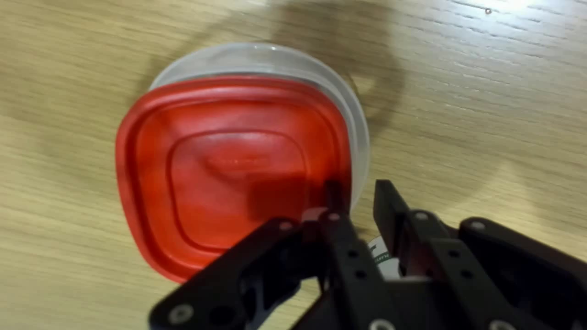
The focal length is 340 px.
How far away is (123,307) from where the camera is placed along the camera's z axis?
0.35 meters

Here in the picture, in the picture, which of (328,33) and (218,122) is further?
(328,33)

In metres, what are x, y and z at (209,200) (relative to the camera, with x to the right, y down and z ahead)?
(-0.046, 0.018, 0.180)

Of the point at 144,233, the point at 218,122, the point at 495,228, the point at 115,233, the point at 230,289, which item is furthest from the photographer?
the point at 115,233

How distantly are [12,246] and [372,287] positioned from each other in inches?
14.86

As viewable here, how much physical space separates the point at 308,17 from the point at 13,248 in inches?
13.60

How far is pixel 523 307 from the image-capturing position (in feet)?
0.35

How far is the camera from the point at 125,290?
0.34 m

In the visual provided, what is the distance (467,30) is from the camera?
20.5 cm

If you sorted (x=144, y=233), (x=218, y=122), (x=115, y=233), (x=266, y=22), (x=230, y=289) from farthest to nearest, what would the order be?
(x=115, y=233), (x=266, y=22), (x=144, y=233), (x=218, y=122), (x=230, y=289)

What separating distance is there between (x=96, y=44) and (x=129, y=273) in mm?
217

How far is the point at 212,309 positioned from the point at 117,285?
31.4cm

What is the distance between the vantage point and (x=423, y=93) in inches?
8.88

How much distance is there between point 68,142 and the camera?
10.32 inches

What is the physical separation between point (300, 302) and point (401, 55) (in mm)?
246

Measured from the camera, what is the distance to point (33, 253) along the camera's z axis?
0.32 meters

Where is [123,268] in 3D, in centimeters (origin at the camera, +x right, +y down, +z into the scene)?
(-16.8, 10.0, 32.7)

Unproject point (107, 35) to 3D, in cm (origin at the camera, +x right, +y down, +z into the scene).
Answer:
(-12.3, -8.6, 22.1)

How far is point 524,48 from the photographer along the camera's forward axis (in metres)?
0.21

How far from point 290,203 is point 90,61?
17.3 cm

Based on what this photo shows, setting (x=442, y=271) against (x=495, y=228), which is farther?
(x=495, y=228)

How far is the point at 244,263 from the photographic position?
9.9 centimetres

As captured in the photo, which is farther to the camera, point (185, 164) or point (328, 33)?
point (328, 33)
